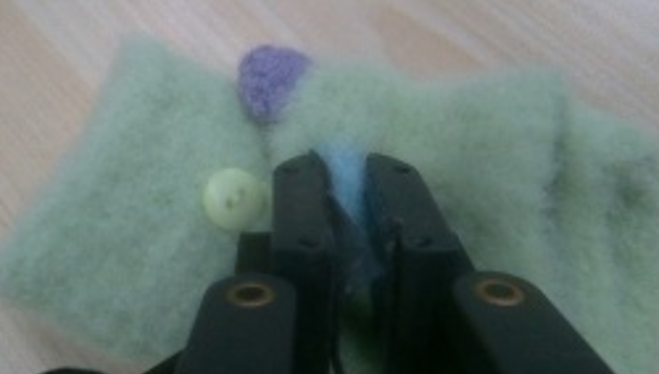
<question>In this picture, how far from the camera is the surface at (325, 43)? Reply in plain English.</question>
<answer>About 13.9 cm.</answer>
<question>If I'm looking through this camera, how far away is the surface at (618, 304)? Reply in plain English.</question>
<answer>9.7 cm from the camera.</answer>
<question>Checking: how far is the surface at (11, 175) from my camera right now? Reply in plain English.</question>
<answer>I'd say 12.4 cm.</answer>
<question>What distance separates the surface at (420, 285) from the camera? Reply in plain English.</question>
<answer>The camera is 7.5 cm from the surface at (420, 285).</answer>
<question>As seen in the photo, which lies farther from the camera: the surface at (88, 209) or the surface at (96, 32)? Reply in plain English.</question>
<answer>Farther: the surface at (96, 32)</answer>
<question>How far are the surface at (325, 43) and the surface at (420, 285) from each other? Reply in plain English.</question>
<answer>approx 8.1 cm</answer>
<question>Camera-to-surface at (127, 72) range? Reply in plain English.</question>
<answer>It's 13.4 cm away.</answer>
